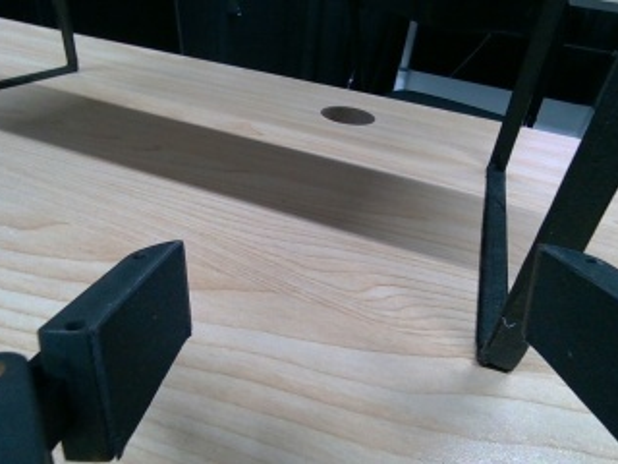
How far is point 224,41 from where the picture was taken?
74.95 inches

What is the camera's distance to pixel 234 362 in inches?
8.00

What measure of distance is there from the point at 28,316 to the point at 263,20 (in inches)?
73.85

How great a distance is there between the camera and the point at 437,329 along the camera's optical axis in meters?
0.234

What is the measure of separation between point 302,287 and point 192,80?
45.2cm

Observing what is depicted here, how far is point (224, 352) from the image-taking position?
0.682 feet

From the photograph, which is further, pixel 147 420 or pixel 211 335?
pixel 211 335

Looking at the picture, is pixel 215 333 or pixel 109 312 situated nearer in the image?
pixel 109 312

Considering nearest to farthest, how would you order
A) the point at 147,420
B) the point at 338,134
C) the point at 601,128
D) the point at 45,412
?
the point at 45,412 < the point at 601,128 < the point at 147,420 < the point at 338,134

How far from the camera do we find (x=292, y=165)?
1.303ft

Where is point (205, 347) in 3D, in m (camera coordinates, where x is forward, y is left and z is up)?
(0.210, 0.051, -0.057)

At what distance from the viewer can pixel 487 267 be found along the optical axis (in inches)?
10.90

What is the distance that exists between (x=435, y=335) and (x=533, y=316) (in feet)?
0.429

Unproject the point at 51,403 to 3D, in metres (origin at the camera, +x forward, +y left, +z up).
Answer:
(0.062, 0.037, -0.025)

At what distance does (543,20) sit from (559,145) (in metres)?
0.202

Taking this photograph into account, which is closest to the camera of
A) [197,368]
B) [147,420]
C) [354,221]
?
[147,420]

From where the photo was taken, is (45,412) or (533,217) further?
(533,217)

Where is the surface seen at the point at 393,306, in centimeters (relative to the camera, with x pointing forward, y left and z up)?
(24.7, -5.0, -4.4)

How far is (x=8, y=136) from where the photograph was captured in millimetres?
396

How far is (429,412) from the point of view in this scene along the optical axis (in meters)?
0.189

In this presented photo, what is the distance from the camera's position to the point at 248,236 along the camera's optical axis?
294 mm

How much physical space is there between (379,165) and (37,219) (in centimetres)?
29.1

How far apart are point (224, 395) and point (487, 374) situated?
5.11 inches
